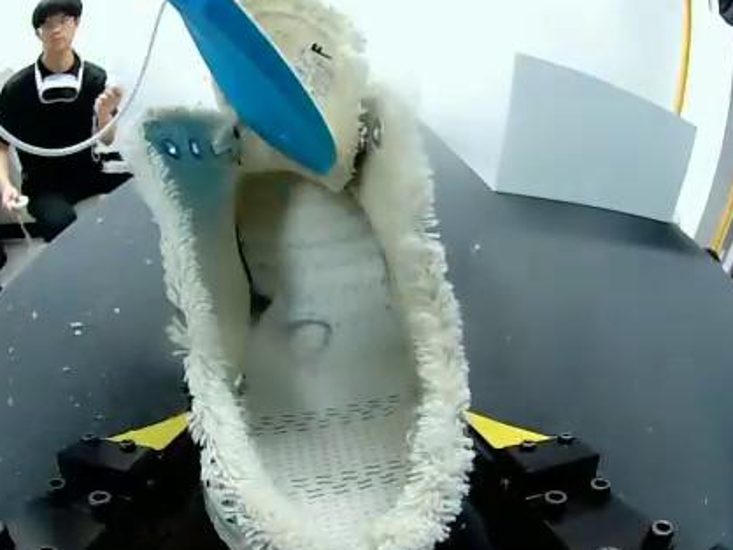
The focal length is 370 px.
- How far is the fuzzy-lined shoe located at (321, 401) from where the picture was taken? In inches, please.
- I'd estimate 4.8 in.
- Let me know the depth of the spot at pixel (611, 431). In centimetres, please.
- About 12.4 cm.
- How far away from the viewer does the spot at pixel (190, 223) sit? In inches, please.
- Roughly 3.9 in.
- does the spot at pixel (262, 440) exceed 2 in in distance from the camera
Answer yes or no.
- Yes
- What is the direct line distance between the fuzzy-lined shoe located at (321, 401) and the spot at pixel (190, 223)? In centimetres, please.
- Around 7.3 cm.
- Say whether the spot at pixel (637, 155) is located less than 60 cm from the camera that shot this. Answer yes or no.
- Yes
